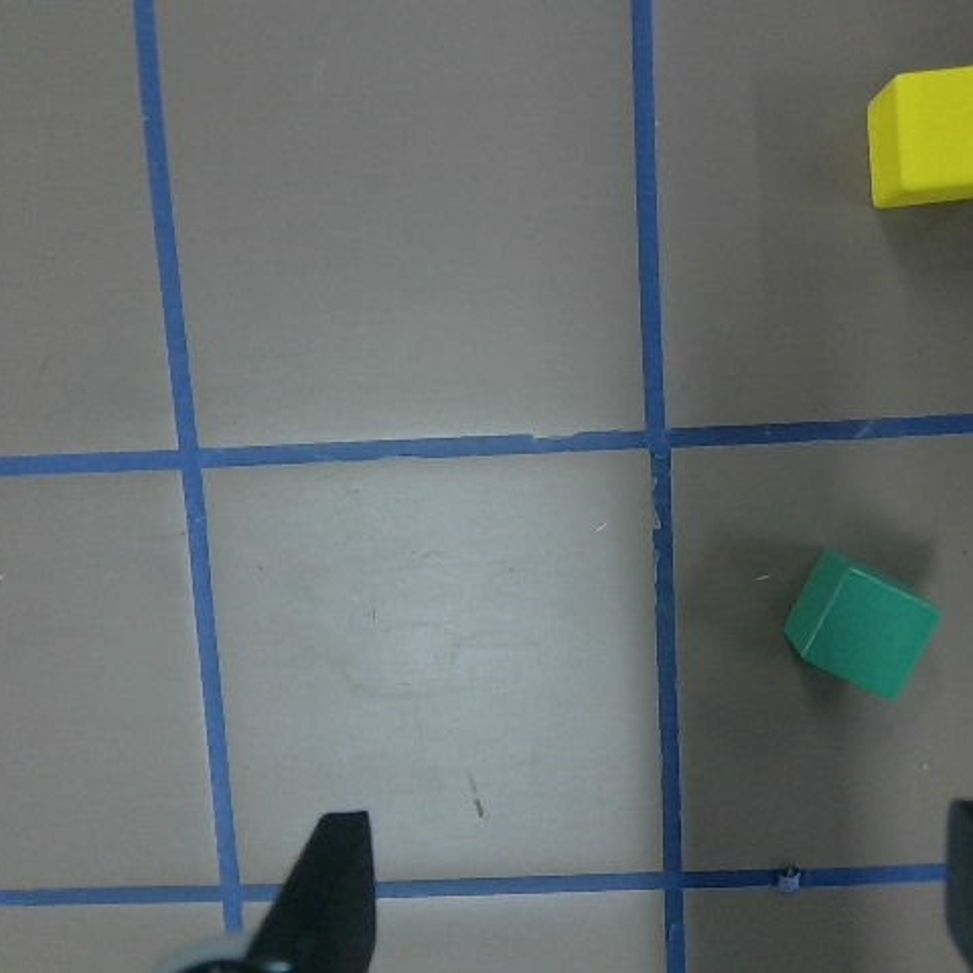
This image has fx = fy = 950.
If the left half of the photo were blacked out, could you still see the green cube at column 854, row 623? Yes
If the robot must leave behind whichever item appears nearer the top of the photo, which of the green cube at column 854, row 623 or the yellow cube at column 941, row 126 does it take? The green cube
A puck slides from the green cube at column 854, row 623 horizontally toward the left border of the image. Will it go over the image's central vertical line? Yes
